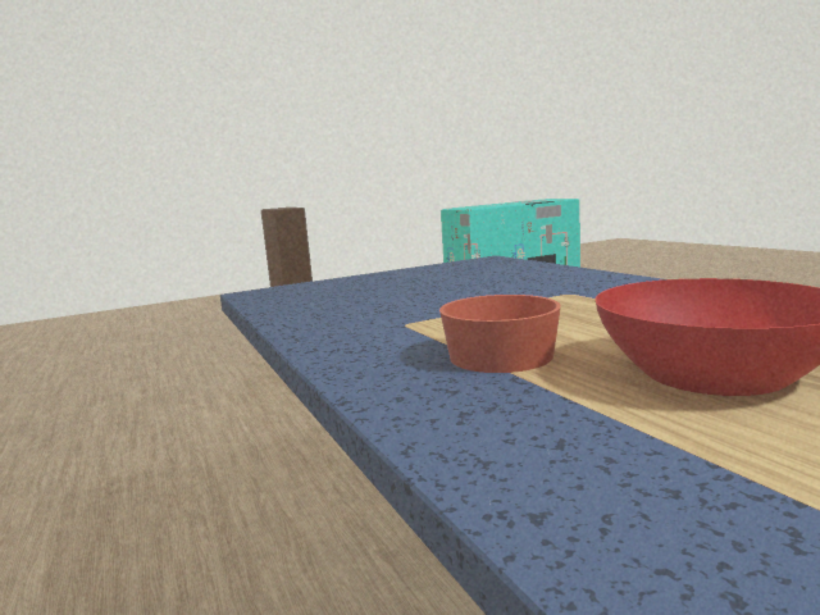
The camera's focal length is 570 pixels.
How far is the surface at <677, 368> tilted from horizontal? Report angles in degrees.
52
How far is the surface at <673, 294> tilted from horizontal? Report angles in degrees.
69
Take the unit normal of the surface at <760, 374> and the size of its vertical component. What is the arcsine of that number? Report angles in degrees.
38
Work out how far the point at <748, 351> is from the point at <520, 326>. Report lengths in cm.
15.5
